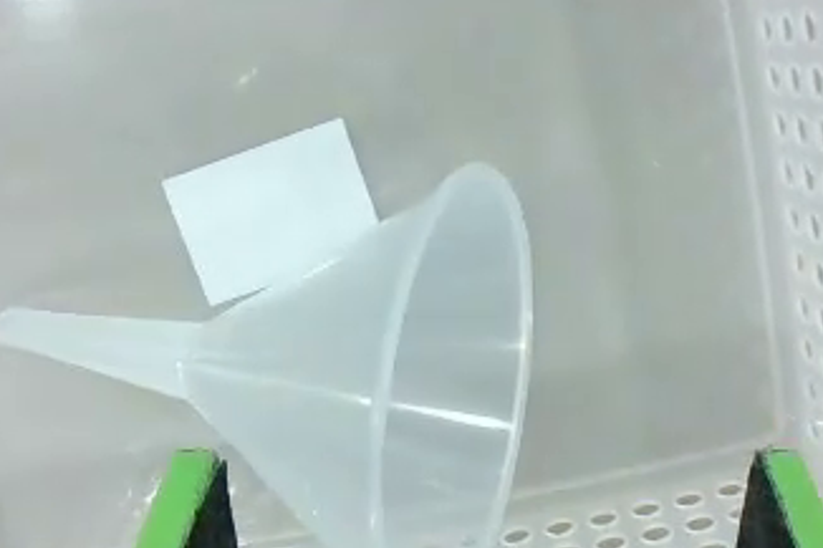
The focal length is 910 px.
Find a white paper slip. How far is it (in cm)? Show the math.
Position in the image: (263, 210)
Endpoints: (186, 246), (361, 182)
Size in the image = sqrt((361 - 186)**2 + (246 - 182)**2) = 186 px
Actual size ~ 5.1 cm
Distance from the camera = focal length * actual size / size in the image = 910 * 5.1 / 186 = 25.0 cm
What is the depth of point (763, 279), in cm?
24.1
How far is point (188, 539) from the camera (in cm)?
11.5
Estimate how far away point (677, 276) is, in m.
0.241
